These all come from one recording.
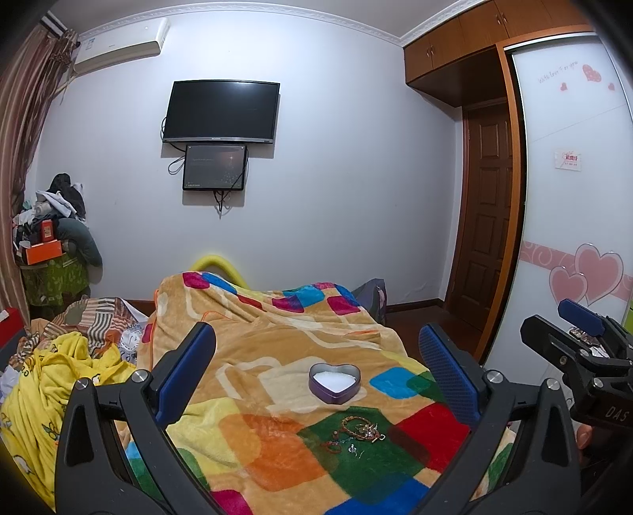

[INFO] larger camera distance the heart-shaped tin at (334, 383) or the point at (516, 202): point at (516, 202)
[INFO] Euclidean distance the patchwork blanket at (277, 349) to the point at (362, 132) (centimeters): 161.3
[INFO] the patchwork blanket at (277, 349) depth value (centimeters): 51.2
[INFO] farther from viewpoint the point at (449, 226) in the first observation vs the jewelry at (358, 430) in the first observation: point at (449, 226) in the first observation
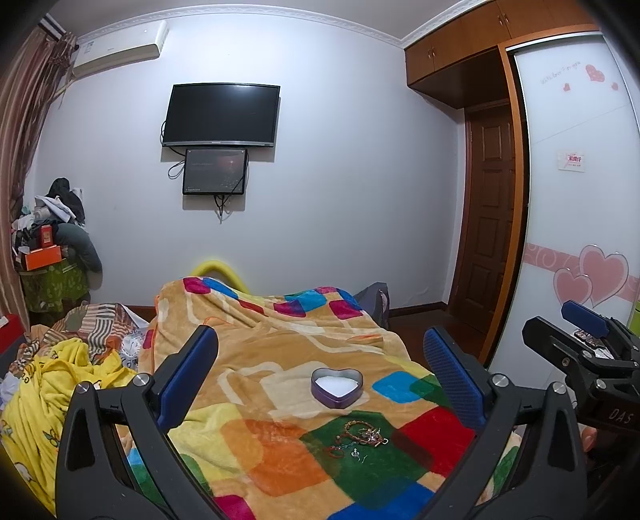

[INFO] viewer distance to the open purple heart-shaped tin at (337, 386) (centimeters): 42.3
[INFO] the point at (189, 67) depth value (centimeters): 111.0
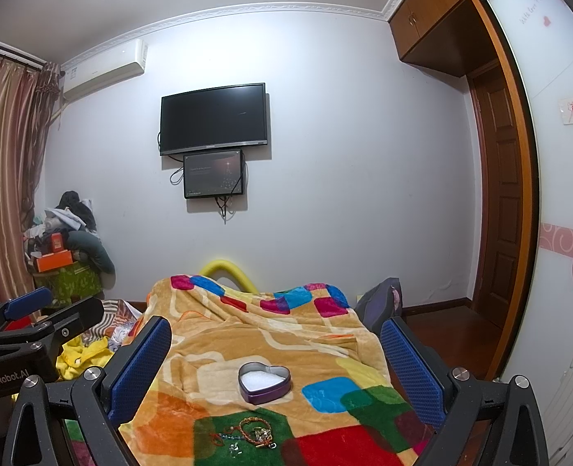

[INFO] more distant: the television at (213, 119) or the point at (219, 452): television at (213, 119)
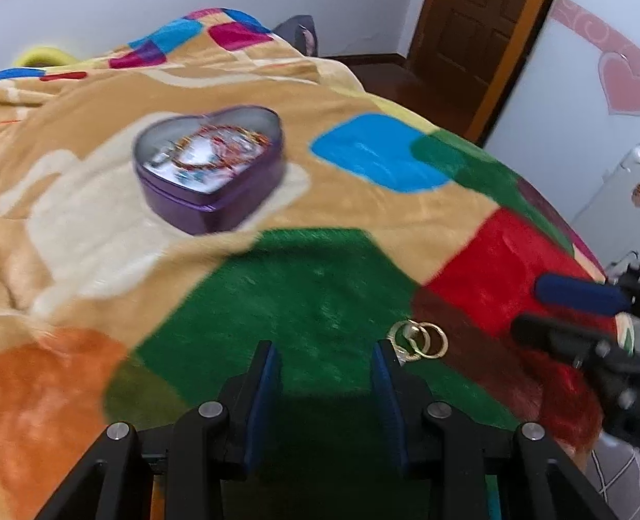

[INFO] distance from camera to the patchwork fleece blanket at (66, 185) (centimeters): 18.0
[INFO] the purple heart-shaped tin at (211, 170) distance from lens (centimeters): 17.3
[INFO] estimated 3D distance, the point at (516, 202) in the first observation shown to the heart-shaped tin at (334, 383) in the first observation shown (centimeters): 117.4
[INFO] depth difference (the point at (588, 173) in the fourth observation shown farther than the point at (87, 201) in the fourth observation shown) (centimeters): 57.0
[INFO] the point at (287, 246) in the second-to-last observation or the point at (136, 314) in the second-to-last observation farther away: point at (287, 246) in the second-to-last observation
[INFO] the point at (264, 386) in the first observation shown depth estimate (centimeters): 40.6
